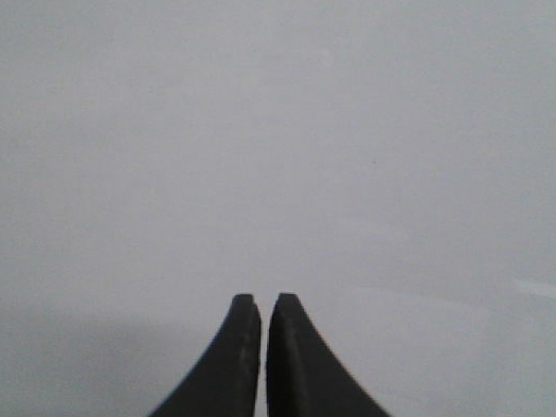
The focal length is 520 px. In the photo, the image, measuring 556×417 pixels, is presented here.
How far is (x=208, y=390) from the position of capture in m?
0.077

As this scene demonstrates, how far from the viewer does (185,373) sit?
238mm

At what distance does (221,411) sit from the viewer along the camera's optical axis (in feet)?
0.235

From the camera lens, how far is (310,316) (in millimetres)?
238

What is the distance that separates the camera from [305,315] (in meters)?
0.101

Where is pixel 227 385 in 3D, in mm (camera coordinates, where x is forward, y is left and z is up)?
(78, 7, -26)

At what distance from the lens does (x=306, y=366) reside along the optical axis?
0.276ft

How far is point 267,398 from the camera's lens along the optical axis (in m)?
0.106

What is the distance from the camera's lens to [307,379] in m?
0.080

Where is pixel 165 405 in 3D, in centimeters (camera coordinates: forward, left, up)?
(7.3, 1.5, -2.7)

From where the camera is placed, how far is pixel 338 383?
0.080 metres

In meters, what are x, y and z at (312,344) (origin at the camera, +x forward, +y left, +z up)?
(0.092, -0.006, -0.023)
